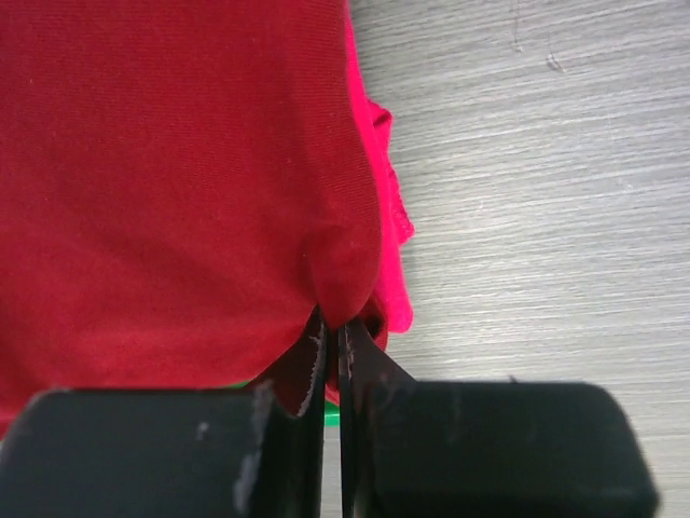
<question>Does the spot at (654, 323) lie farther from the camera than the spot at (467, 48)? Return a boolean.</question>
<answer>True</answer>
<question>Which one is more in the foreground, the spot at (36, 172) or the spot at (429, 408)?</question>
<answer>The spot at (429, 408)</answer>
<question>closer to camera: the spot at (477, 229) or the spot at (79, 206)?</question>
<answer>The spot at (79, 206)</answer>
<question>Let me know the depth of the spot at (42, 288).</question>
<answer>About 0.198 m</answer>
